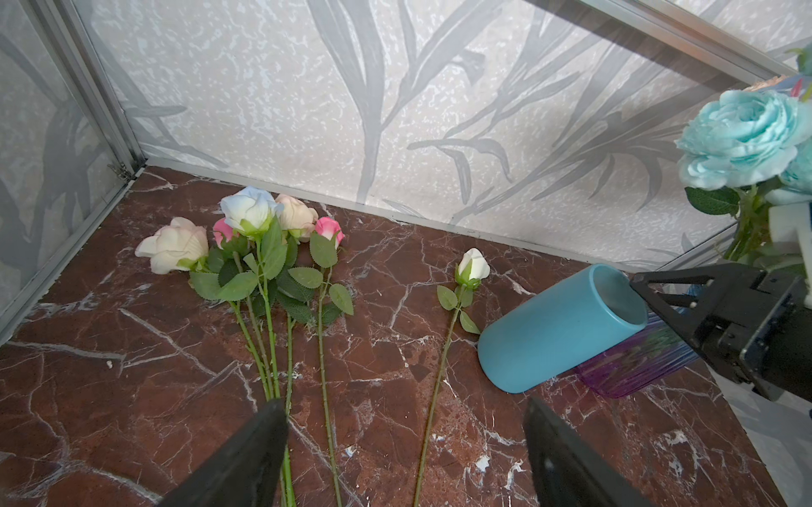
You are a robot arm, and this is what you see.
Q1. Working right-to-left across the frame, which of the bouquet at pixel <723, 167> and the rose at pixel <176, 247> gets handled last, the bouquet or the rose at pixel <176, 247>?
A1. the rose

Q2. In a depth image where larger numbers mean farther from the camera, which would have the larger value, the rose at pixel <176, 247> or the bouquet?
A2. the rose

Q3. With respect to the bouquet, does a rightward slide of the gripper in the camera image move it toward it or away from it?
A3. toward it

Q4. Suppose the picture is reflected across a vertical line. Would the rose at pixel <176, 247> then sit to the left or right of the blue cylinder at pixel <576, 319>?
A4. right

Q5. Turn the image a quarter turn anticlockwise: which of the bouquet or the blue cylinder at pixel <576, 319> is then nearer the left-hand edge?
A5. the bouquet

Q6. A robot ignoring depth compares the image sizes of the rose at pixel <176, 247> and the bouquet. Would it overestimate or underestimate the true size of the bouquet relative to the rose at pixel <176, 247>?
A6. overestimate

